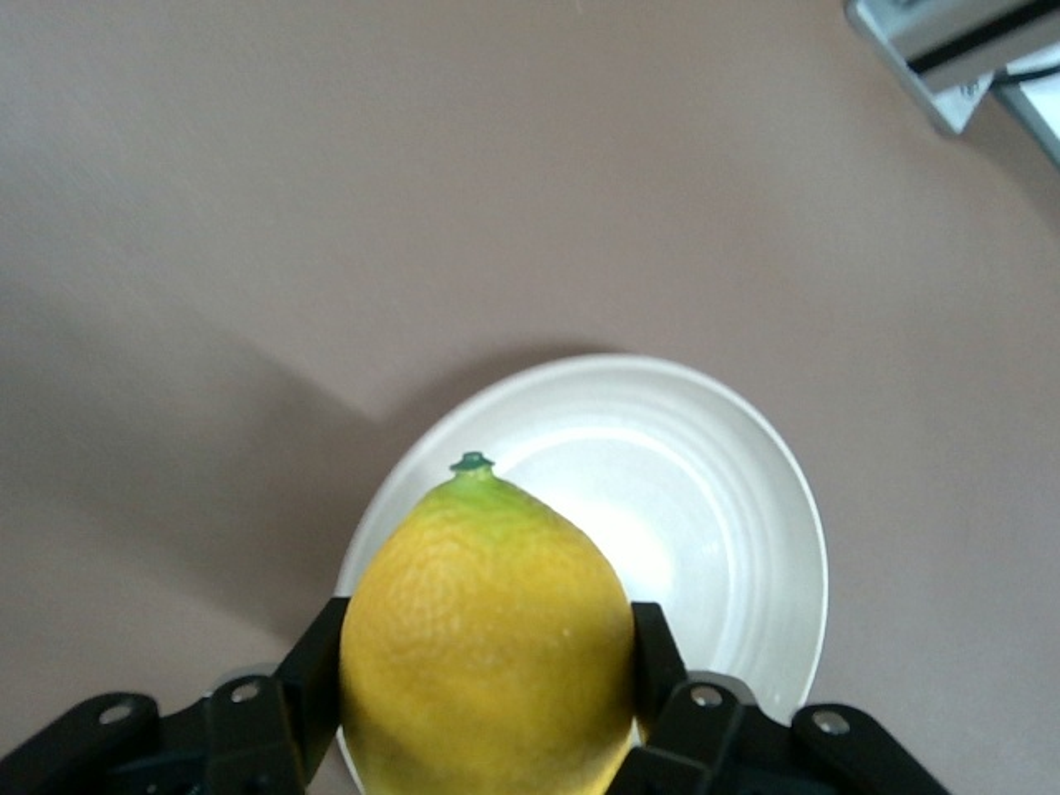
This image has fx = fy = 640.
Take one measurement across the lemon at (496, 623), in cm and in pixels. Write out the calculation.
True span ≈ 6.0 cm
Endpoints: (343, 623), (633, 623)
Span in pixels = 633 - 343 = 290 px
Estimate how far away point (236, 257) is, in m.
0.208
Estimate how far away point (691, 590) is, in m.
0.267
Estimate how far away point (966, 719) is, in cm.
33.9
